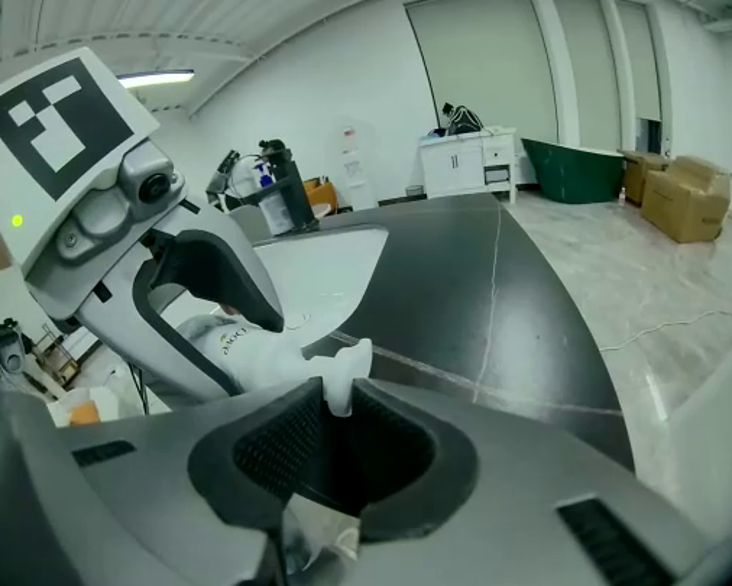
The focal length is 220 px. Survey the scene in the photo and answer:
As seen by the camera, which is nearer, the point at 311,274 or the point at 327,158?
the point at 311,274

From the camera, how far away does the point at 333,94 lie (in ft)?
7.275

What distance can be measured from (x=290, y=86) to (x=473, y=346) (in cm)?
372.1

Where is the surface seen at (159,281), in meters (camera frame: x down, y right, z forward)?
(-0.005, -0.139, 0.112)

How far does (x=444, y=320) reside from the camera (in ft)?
0.605

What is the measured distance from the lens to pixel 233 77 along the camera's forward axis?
2066 mm

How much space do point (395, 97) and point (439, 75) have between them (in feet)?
2.008

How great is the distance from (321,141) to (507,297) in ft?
11.072

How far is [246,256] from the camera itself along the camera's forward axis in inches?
5.81

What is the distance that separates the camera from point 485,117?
2093 millimetres

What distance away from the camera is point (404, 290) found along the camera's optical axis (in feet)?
0.759

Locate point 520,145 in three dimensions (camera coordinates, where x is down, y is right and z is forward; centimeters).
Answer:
(-167.1, 188.6, 202.9)

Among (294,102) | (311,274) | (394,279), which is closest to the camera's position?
(394,279)

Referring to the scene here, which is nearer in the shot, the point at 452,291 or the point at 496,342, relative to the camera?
the point at 496,342

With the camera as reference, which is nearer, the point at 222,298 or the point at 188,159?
the point at 222,298

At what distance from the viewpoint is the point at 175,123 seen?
7.675ft

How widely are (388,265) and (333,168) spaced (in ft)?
10.585

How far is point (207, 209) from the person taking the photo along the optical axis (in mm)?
124

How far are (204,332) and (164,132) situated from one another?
4.760 m

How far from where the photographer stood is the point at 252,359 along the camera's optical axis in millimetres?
124

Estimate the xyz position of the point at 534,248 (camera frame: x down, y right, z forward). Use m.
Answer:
(-0.048, 0.200, 0.227)

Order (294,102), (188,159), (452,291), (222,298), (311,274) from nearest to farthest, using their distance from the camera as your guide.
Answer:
1. (222,298)
2. (452,291)
3. (311,274)
4. (294,102)
5. (188,159)

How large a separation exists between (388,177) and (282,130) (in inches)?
69.83
